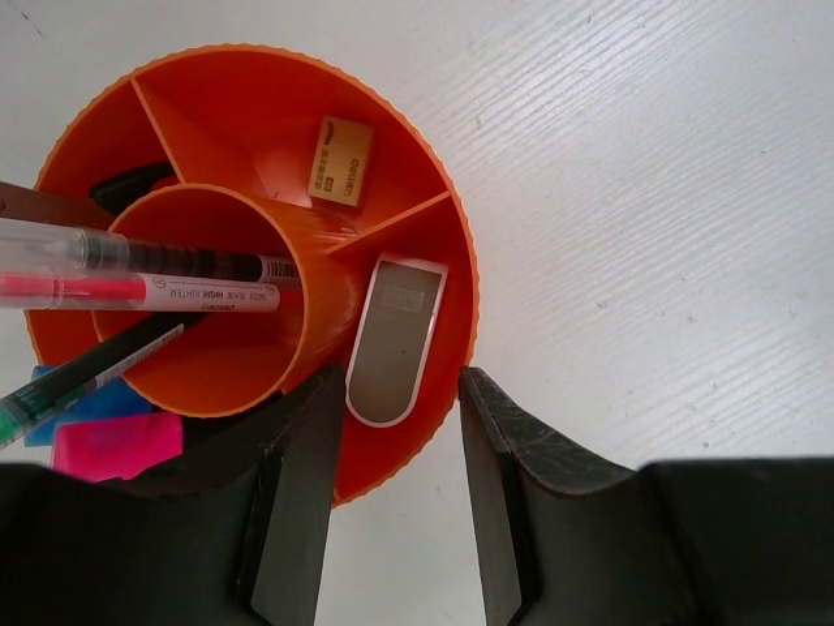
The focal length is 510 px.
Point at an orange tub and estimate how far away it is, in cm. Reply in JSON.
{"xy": [261, 58], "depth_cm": 14.6}
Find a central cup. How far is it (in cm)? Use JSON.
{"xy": [319, 292], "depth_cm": 13.7}
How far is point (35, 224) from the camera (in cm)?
11.3
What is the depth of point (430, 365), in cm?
18.2
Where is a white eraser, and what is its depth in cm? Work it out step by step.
Pixel: (394, 342)
Edge pixels: (371, 425), (413, 259)
Span in the image = √((413 − 371)² + (425 − 259)²) = 171 px
Actual span ≈ 6.1 cm
Distance from the camera = focal length × actual span ÷ span in the image = 510 × 6.1 ÷ 171 = 18.2 cm
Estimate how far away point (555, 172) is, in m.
0.232
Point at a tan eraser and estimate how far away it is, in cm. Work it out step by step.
Pixel: (343, 159)
Edge pixels: (314, 155), (365, 166)
Span in the image = √((365 − 314)² + (166 − 155)²) = 52 px
Actual span ≈ 2.0 cm
Distance from the camera = focal length × actual span ÷ span in the image = 510 × 2.0 ÷ 52 = 19.6 cm
